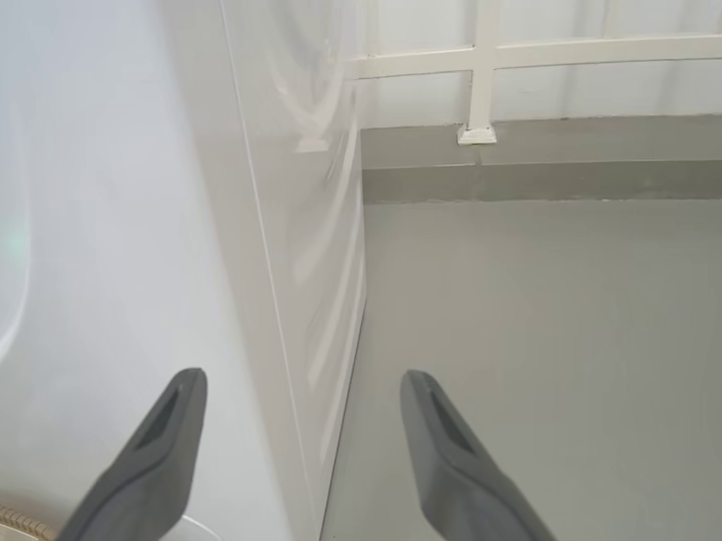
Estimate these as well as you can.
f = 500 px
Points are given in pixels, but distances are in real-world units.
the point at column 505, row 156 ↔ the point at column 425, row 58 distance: 24 cm
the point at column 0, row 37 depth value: 17 cm
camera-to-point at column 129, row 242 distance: 20 cm
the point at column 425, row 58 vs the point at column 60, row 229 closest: the point at column 60, row 229
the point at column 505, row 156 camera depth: 100 cm
